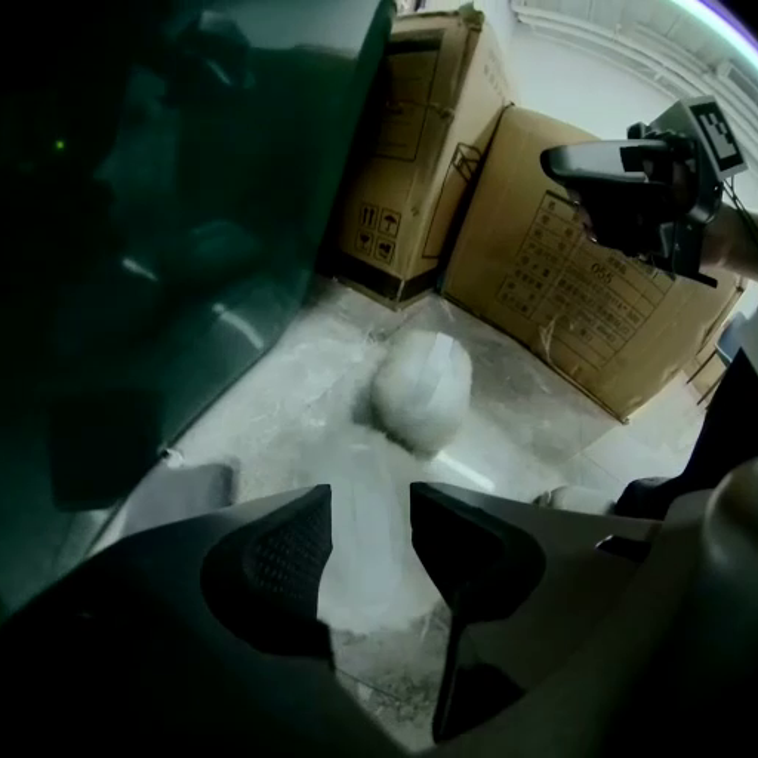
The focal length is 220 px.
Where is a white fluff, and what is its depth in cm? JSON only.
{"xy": [440, 401], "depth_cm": 23.1}
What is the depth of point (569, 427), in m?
0.336
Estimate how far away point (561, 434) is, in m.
0.323
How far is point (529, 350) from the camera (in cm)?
46.9
